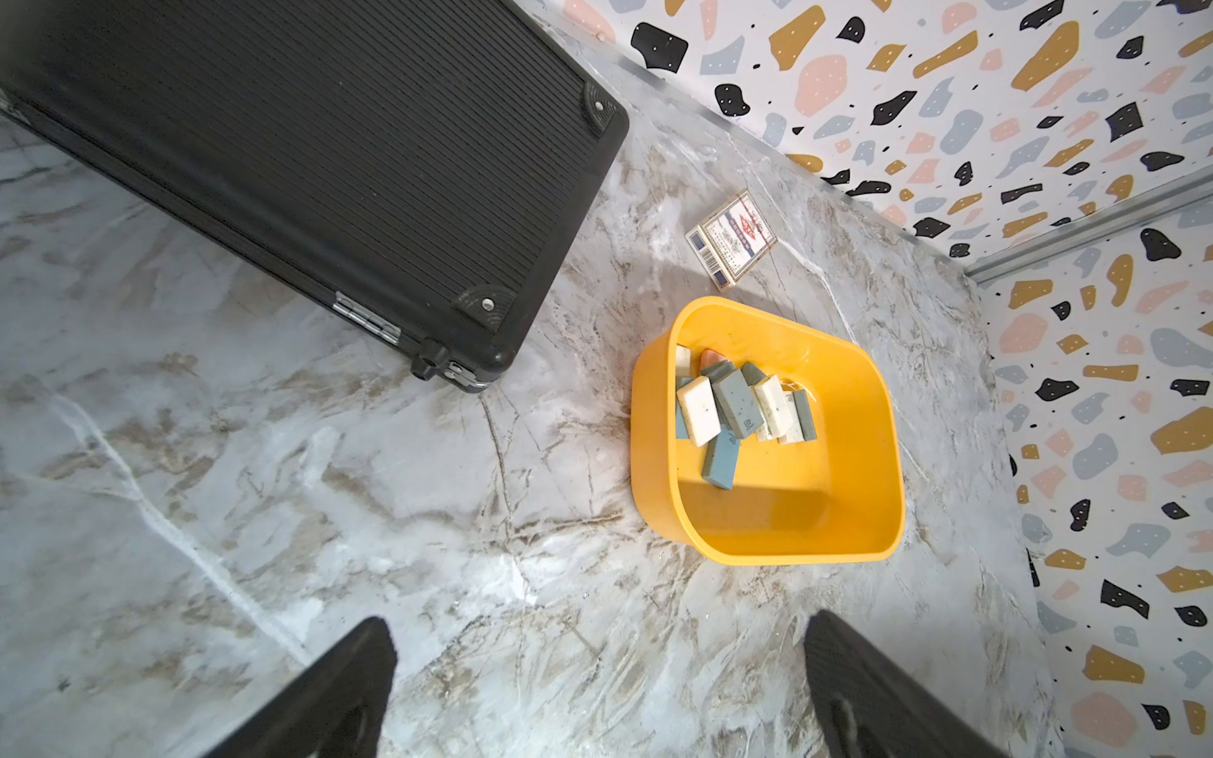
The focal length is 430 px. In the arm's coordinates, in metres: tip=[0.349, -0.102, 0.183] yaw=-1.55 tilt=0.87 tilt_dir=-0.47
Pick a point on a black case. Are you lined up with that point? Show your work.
Black case: pixel (385, 146)
Spot straight below the gripper: (450, 566)
Gap right in the image ≈ -0.059 m
Gap up in the image ≈ 0.186 m
Image right, in the arm's axes = (cos(yaw), sin(yaw)) = (cos(-1.55), sin(-1.55)) = (0.021, -1.000)
Image up, in the arm's axes = (-sin(yaw), cos(yaw)) = (1.000, 0.021)
Move = gap right × image right + gap up × image up = -0.059 × (0.021, -1.000) + 0.186 × (1.000, 0.021) = (0.185, 0.063) m
Target = tip + move = (0.349, -0.102) + (0.185, 0.063) = (0.534, -0.039) m
Distance to move = √(0.185² + 0.063²) = 0.195 m
Lined up (within 0.02 m)? 0.195 ≥ 0.02, so no
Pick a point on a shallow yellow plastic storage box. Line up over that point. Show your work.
Shallow yellow plastic storage box: pixel (815, 501)
Spot straight below the gripper: (450, 566)
Gap right in the image ≈ 0.313 m
Gap up in the image ≈ 0.038 m
Image right, in the arm's axes = (cos(yaw), sin(yaw)) = (cos(-1.55), sin(-1.55)) = (0.021, -1.000)
Image up, in the arm's axes = (-sin(yaw), cos(yaw)) = (1.000, 0.021)
Move = gap right × image right + gap up × image up = 0.313 × (0.021, -1.000) + 0.038 × (1.000, 0.021) = (0.045, -0.312) m
Target = tip + move = (0.349, -0.102) + (0.045, -0.312) = (0.394, -0.414) m
Distance to move = √(0.045² + (-0.312)²) = 0.315 m
Lined up before moving (within 0.02 m)? 0.315 ≥ 0.02, so no
